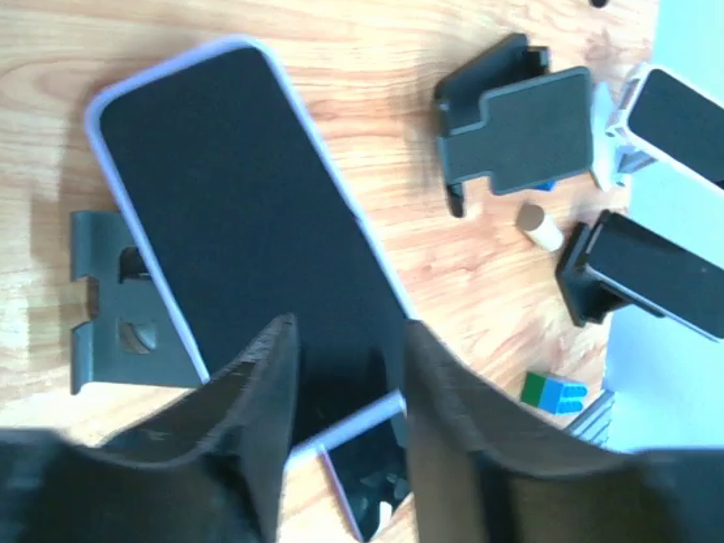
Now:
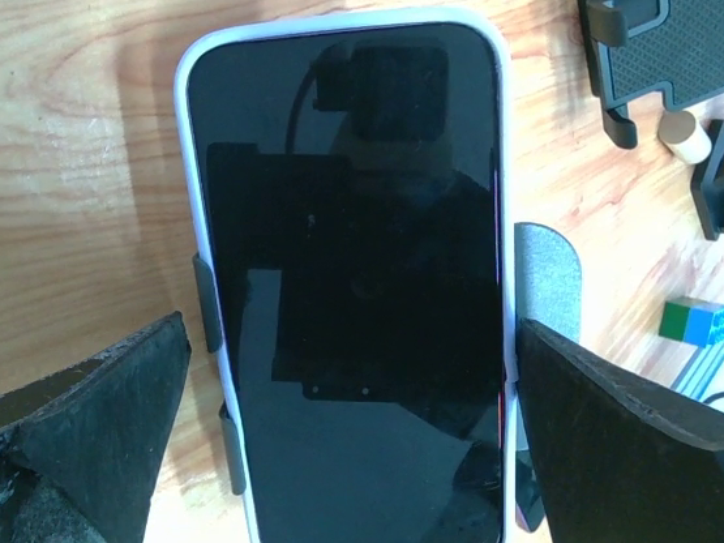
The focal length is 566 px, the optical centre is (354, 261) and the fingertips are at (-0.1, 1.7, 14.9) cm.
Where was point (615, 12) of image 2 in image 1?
[442, 112]
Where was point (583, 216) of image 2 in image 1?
[436, 273]
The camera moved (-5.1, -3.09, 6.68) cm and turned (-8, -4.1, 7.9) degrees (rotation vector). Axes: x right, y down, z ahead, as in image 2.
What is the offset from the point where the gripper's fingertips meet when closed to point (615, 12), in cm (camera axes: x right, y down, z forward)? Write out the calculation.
Same point in image 1: (442, 112)
Lens distortion: small
Without the rotation = (442, 112) rotated by (8, 4.1, -7.9) degrees = (461, 7)
Shift in x = 461 − 615 = -154 px
Pixels from centre = 461 − 354 = 107 px
Depth = (focal length × move right − pixels from centre × move ahead) / shift = (566 × (-5.1) − 107 × 6.68) / (-154) = (-2886.6 − 714.76) / (-154) = -3601.36 / (-154) = 23.4 cm
Right of the camera ≈ 10.9 cm
Down from the camera ≈ -10.4 cm
From the fingertips = (right, down, depth) − fingertips = (10.9, -10.4, 23.4) − (-0.1, 1.7, 14.9) = (11.0, -12.1, 8.5) cm
Would the fingertips close on that exact spot? no
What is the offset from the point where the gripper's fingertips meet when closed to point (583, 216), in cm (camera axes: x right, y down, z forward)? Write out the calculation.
Same point in image 1: (436, 273)
Lens distortion: small
Without the rotation = (436, 273) rotated by (8, 4.1, -7.9) degrees = (474, 179)
Shift in x = 474 − 583 = -109 px
Pixels from centre = 474 − 354 = 120 px
Depth = (focal length × move right − pixels from centre × move ahead) / shift = (566 × (-5.1) − 120 × 6.68) / (-109) = (-2886.6 − 801.6) / (-109) = -3688.2 / (-109) = 33.8 cm
Right of the camera = (x − centre x) × depth / focal length = (583 − 354) × 33.8 / 566 = 13.7 cm
Down from the camera = (y − centre y) × depth / focal length = (216 − 261) × 33.8 / 566 = -2.7 cm
From the fingertips = (right, down, depth) − fingertips = (13.7, -2.7, 33.8) − (-0.1, 1.7, 14.9) = (13.8, -4.4, 18.9) cm
Would the fingertips close on that exact spot? no
